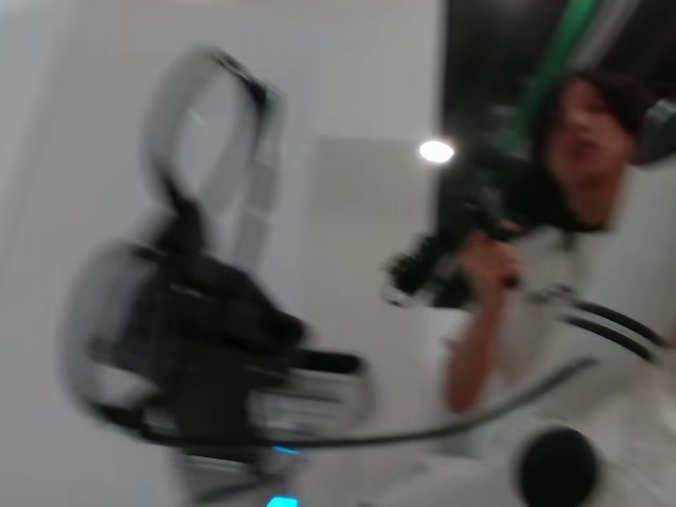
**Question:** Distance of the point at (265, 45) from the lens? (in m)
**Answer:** 1.001 m

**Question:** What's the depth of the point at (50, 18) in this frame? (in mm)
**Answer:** 930 mm

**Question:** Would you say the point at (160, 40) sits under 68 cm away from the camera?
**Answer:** no

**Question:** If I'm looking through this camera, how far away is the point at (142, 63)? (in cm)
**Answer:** 95.2 cm

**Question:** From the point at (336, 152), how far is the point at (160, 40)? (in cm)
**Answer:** 77.2 cm

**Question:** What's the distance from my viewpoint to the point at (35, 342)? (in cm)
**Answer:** 80.4 cm

